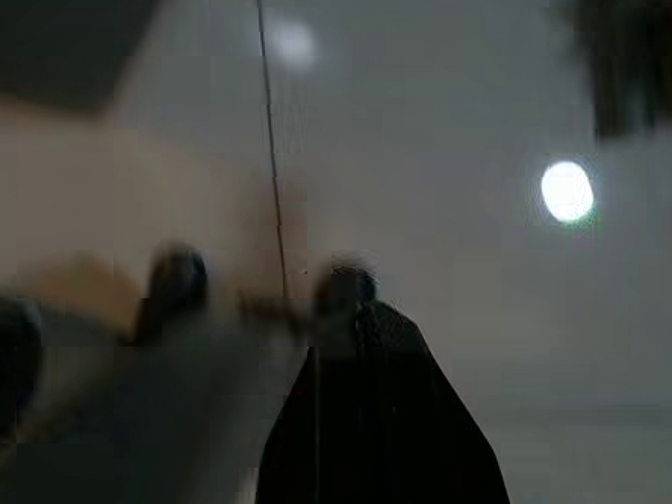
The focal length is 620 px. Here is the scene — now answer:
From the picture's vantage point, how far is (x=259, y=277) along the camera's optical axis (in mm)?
729

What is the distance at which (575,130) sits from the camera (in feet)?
2.124

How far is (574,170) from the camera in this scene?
65.1cm

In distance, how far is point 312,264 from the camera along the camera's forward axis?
0.719 m

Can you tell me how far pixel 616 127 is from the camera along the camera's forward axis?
0.641m

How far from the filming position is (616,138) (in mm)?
637

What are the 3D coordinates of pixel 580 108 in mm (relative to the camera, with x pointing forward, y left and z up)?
(642, -256, 152)

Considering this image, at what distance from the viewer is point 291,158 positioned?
2.366 feet

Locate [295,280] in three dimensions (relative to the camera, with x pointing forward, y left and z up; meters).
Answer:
(0.723, 0.048, -0.033)

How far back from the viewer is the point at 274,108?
72.5cm

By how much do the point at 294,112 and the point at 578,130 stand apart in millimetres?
317

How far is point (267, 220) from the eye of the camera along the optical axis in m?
0.728

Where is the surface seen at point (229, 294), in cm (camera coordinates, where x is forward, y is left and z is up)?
(74.0, 13.1, -5.1)

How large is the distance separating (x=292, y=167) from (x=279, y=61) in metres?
0.130
